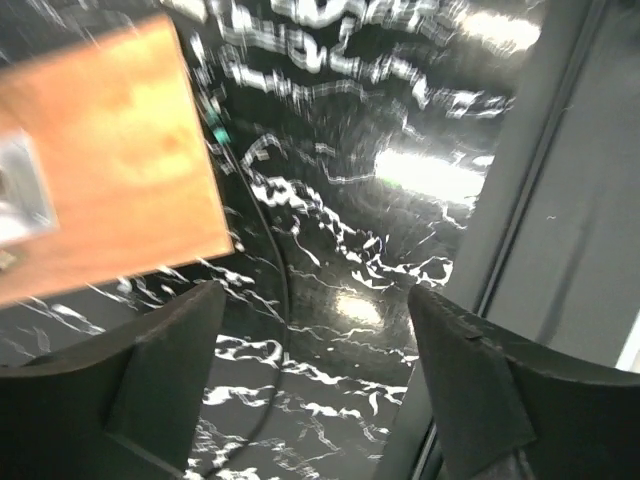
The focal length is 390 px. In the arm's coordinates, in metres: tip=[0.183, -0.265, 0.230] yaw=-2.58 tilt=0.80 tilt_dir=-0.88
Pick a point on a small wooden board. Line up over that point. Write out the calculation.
Small wooden board: at (105, 109)
Spot straight below the gripper: (349, 247)
Offset right in the image: about -0.235 m
Offset up in the image: about 0.128 m
Image right, in the arm's axes = (cos(yaw), sin(yaw)) = (cos(-2.58), sin(-2.58)) = (-0.846, -0.533)
Image up, in the arm's axes = (-sin(yaw), cos(yaw)) = (0.533, -0.846)
Move = offset right * image right + offset up * image up = -0.235 * (-0.846, -0.533) + 0.128 * (0.533, -0.846) = (0.267, 0.017) m
Goal = tip + move = (0.183, -0.265) + (0.267, 0.017) = (0.450, -0.248) m
Distance to move = sqrt(0.267^2 + 0.017^2) = 0.268 m
Lined up before the move (within 0.02 m)? 0.268 >= 0.02, so no
